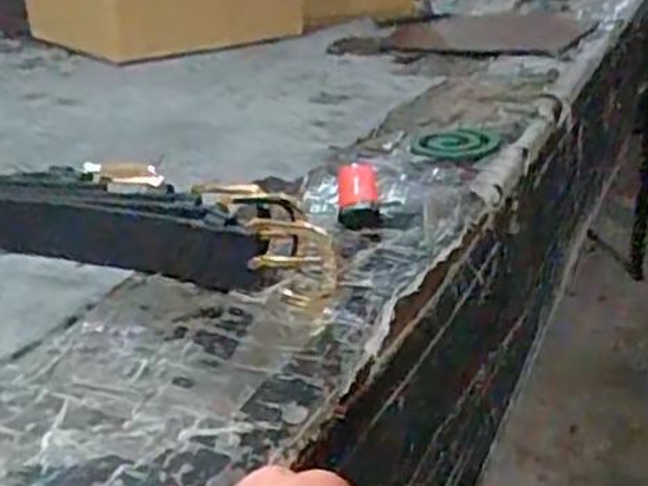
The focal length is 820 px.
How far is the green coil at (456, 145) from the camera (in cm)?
59.9
